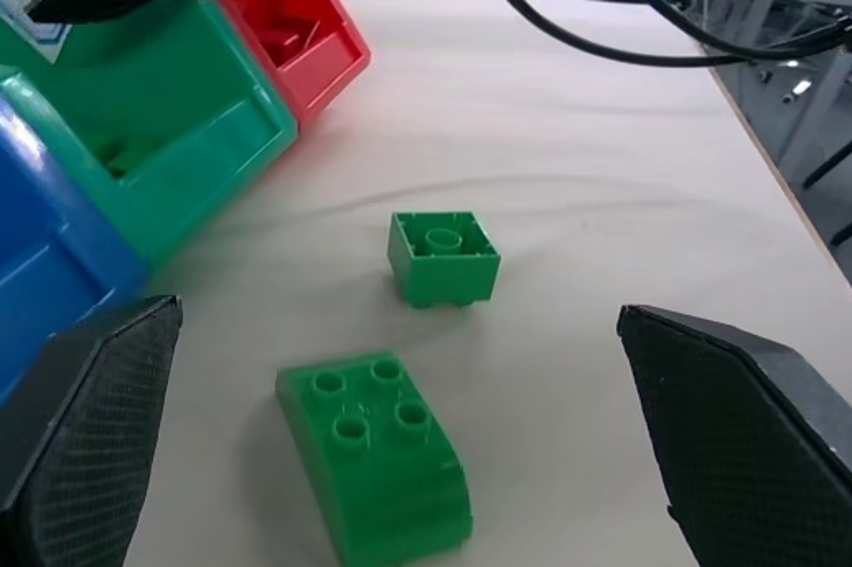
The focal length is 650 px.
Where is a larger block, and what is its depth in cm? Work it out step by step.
Location: (371, 460)
Edge pixels: (342, 359), (416, 557)
Apparent span = sqrt((416 - 342)^2 + (557 - 359)^2) = 211 px
Real span ≈ 4.9 cm
Distance = focal length * real span / apparent span = 650 * 4.9 / 211 = 15.1 cm
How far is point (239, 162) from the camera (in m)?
0.22
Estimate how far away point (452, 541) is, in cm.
14.0
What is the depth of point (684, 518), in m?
0.08
